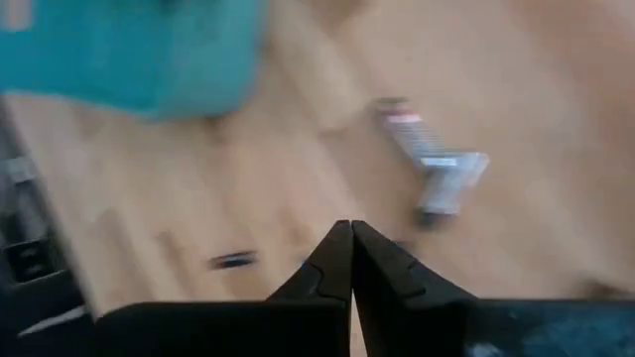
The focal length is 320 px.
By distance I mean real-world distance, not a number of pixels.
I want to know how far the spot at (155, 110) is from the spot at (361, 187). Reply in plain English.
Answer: The distance of the spot at (155, 110) from the spot at (361, 187) is about 0.129 m.
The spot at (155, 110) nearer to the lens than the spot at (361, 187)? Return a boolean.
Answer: True
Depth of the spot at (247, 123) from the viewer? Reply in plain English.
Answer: The camera is separated from the spot at (247, 123) by 0.243 m.
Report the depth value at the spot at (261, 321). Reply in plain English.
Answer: As far as I can tell, the spot at (261, 321) is 0.034 m from the camera.
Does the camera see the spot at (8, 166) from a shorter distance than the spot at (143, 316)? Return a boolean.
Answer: False
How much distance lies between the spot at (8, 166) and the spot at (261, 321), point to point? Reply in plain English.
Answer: The distance from the spot at (8, 166) to the spot at (261, 321) is 0.503 m.
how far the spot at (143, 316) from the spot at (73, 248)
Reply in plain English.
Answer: The distance separating the spot at (143, 316) and the spot at (73, 248) is roughly 0.414 m.
